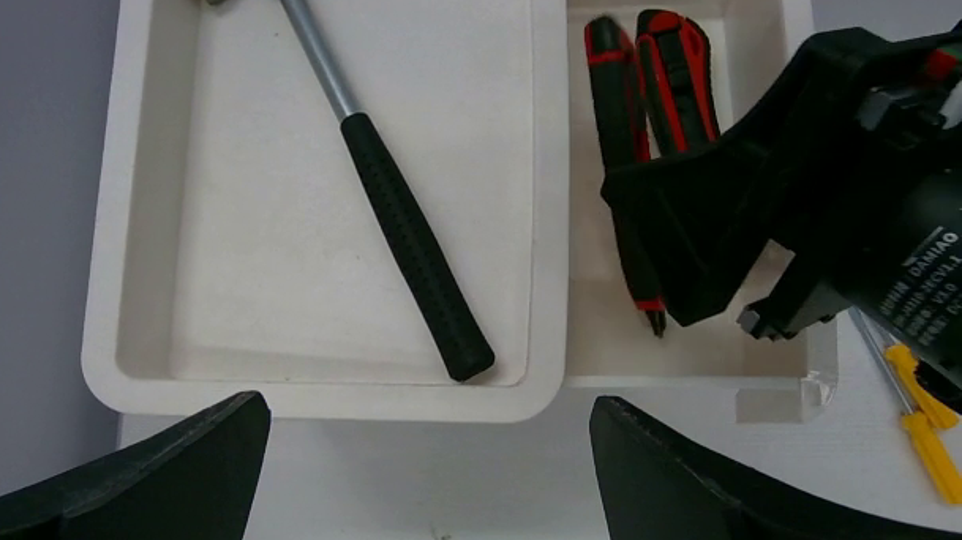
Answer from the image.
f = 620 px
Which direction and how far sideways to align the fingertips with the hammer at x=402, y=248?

1.6 cm left

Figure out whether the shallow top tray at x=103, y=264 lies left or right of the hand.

Left

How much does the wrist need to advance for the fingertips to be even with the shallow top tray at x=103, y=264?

Around 10.0 cm

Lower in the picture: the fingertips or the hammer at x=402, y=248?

The fingertips

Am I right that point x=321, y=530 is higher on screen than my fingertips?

No

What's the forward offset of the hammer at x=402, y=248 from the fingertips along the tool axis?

Around 11.6 cm

